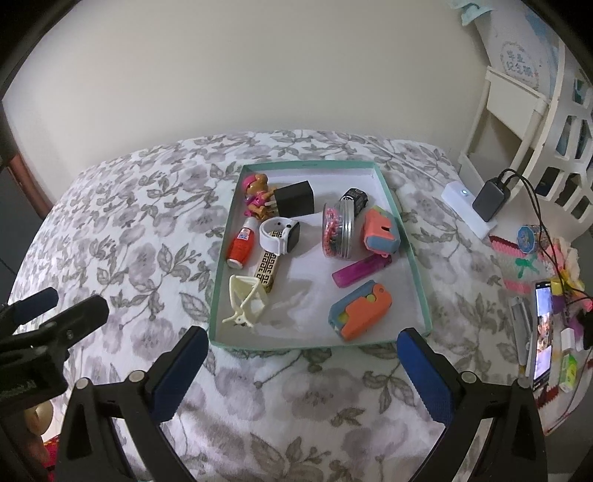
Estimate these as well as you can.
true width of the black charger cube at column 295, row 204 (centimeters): 5.1
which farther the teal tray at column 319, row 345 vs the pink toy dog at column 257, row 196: pink toy dog
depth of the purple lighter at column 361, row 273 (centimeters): 26.5
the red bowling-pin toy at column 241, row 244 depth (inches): 11.0
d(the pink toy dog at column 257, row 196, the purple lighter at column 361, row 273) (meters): 0.183
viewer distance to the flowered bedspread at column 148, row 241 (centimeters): 32.0
